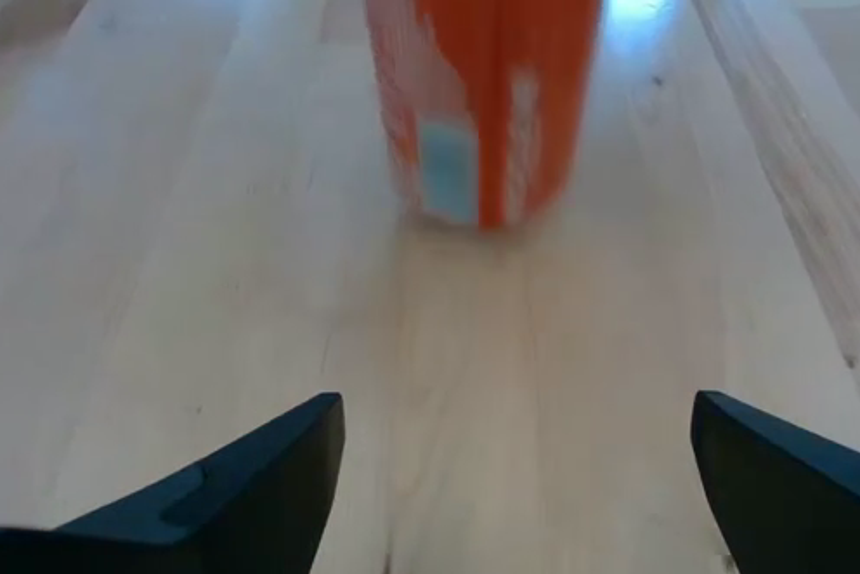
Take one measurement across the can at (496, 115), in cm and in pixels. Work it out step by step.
Actual size ≈ 6.4 cm
Endpoints: (382, 115), (581, 115)
Size in the image = 581 - 382 = 199 px
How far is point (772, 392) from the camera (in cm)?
16.5
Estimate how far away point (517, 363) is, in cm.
17.5
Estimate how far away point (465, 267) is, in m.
0.196
